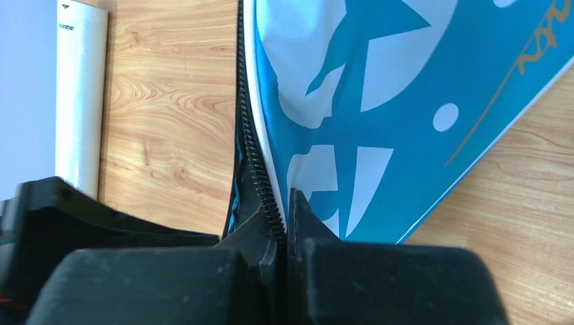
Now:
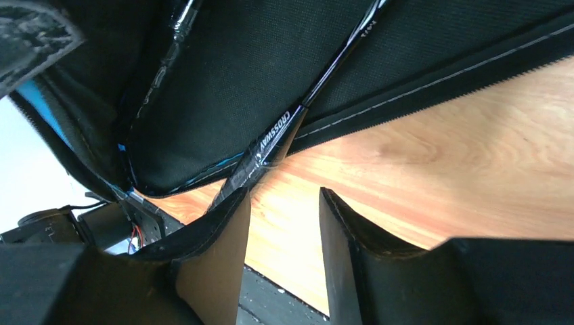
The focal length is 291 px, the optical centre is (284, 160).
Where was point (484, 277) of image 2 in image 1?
on the gripper
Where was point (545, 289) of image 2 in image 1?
on the gripper
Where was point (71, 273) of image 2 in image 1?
on the gripper
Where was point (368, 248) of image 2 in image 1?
on the gripper
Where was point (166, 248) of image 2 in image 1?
on the gripper
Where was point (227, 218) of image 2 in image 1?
on the gripper
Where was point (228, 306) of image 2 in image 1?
on the gripper
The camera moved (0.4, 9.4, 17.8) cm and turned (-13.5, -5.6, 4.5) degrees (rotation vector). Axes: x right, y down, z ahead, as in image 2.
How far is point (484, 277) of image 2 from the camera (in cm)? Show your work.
Match in image 1: it moves with the camera, so can't triangulate
Depth by eye ≈ 3.1 cm
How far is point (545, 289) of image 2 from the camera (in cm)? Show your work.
Match in image 1: it moves with the camera, so can't triangulate
Depth by eye ≈ 3.1 cm
